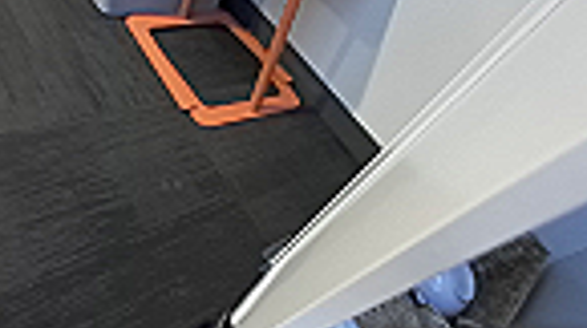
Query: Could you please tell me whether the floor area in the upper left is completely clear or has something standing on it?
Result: Something is standing on it
Query: What's the depth to pixel (127, 257) (mm)? Leave out the unit.
Result: 726
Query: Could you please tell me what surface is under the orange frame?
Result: Dark carpet
Query: distance camera pixel (139, 10)
Use mm. Leave out the unit.
Result: 1152
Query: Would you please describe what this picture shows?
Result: A tilted view shows a dark carpeted floor with an orange frame-like base standing on it, beside a large white panel that looks like the edge of a door, with a pale rounded object at the bottom right.
